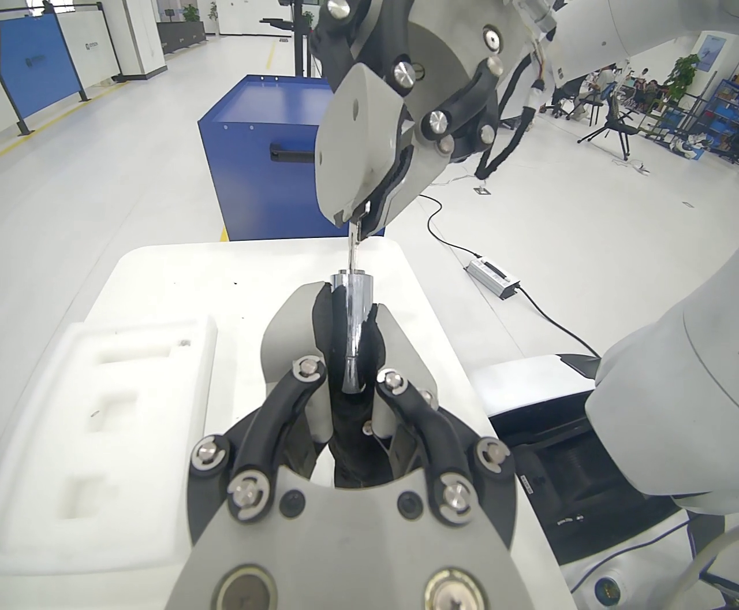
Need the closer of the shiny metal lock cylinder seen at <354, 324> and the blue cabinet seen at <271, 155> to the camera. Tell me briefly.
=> The nearer one is the shiny metal lock cylinder.
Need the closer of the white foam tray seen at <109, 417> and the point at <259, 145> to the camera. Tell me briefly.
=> The nearer one is the white foam tray seen at <109, 417>.
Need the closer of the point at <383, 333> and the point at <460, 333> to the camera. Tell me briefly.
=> The nearer one is the point at <383, 333>.
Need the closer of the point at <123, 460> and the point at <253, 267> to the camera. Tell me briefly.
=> The nearer one is the point at <123, 460>.
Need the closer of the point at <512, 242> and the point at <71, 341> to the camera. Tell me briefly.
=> The nearer one is the point at <71, 341>.
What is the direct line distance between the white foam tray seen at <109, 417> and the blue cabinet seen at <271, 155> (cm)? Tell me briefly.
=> I get 51.3 centimetres.
